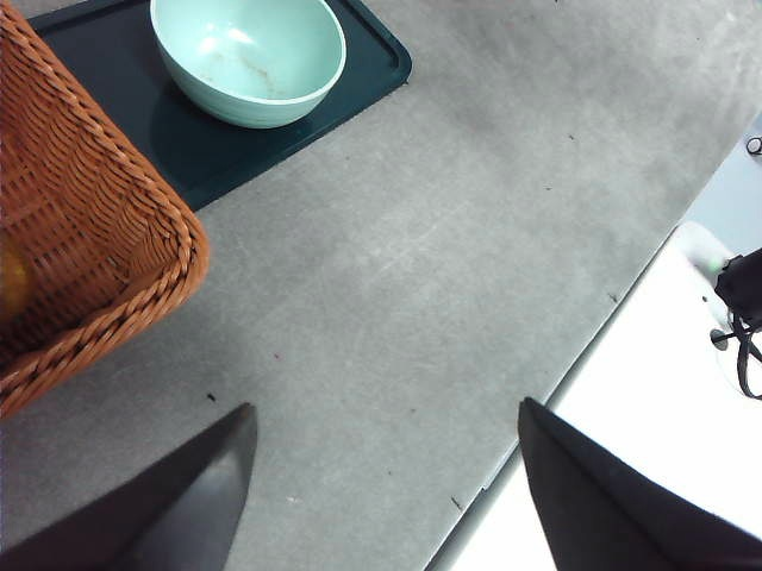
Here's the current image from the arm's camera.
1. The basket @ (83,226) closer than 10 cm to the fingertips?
no
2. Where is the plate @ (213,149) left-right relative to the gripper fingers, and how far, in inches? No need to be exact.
left by 5 in
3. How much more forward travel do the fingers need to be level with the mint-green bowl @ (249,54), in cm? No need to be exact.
33 cm
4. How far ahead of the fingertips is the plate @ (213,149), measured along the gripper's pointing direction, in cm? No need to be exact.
26 cm
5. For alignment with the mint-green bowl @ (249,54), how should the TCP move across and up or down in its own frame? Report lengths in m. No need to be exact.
left by 0.10 m, up by 0.09 m
